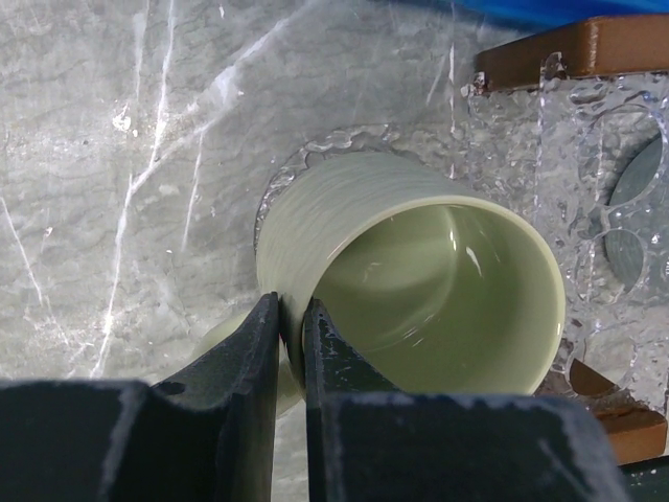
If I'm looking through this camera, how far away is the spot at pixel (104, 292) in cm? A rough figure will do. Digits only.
22
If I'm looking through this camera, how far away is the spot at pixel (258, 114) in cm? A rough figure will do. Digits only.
21
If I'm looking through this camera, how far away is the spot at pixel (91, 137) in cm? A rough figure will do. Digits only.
20
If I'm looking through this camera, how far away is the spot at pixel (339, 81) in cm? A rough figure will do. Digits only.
22
